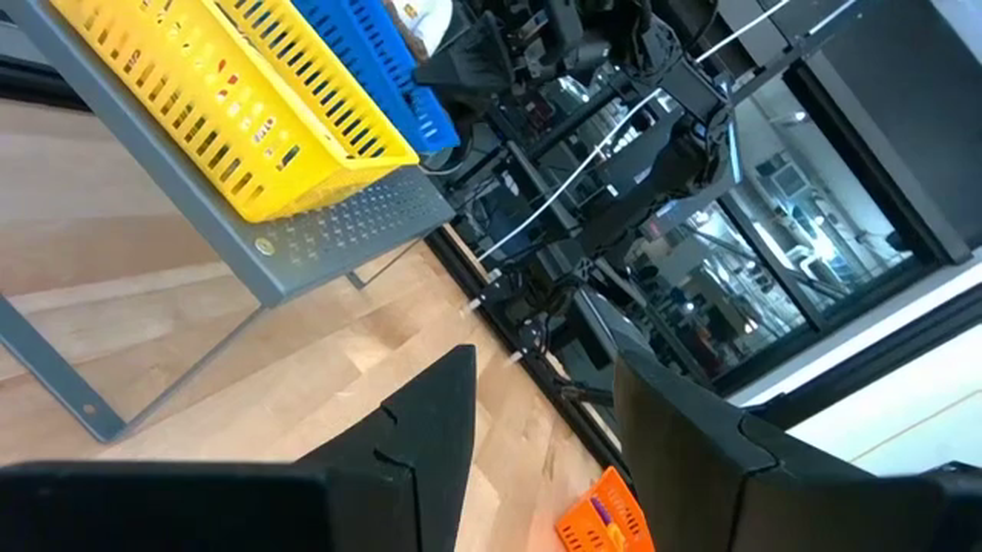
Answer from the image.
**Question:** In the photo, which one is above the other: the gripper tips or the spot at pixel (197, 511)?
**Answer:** the gripper tips

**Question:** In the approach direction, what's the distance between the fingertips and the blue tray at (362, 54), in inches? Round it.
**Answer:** 12 in

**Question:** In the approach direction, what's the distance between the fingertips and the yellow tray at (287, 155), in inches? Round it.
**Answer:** 4 in

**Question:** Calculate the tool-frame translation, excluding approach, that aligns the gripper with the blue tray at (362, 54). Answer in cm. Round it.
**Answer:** 11 cm to the left, 9 cm up

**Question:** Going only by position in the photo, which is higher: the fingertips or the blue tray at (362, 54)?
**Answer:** the blue tray at (362, 54)

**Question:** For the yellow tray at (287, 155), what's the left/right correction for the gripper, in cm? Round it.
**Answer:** 9 cm to the left

